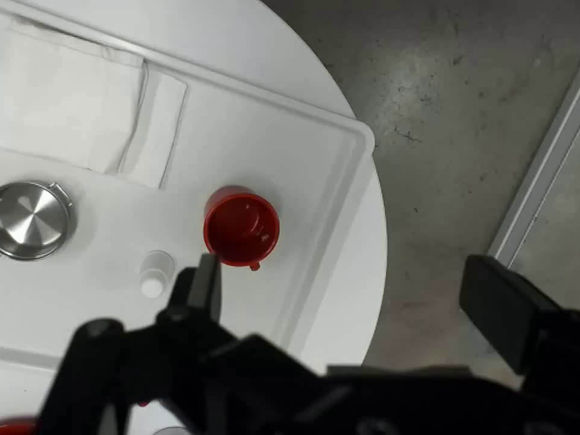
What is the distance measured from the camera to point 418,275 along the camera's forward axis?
5.398 ft

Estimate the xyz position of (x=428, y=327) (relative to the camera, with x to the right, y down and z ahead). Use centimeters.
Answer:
(52.3, 41.9, 172.6)

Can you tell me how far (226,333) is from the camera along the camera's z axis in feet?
0.347

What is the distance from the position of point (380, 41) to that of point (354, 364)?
3.339 feet

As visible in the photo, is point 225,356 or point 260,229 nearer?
point 225,356

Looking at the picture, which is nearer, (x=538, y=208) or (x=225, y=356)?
(x=225, y=356)

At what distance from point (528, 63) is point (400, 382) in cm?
167.5

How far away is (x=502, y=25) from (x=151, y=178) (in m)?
1.337

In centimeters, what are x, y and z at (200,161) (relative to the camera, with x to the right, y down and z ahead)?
(-11.6, -7.2, 56.3)

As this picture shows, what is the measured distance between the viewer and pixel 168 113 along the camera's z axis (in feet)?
1.746

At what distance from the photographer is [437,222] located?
5.231ft

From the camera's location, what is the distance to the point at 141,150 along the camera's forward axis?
535 millimetres

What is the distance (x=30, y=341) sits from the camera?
57.6cm

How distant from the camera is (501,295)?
0.142 meters

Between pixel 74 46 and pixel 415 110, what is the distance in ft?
3.857

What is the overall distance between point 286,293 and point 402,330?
1182mm

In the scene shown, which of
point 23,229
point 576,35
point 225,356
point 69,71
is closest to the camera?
point 225,356

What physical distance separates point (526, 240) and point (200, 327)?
1787mm

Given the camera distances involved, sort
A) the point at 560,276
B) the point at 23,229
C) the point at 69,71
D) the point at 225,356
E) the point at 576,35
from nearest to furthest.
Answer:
the point at 225,356 → the point at 69,71 → the point at 23,229 → the point at 576,35 → the point at 560,276

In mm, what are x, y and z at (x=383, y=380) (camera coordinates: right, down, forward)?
(20, 35, 97)

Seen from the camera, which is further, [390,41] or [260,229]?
[390,41]

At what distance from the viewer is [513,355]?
0.450 ft

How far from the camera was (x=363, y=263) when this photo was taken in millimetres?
666
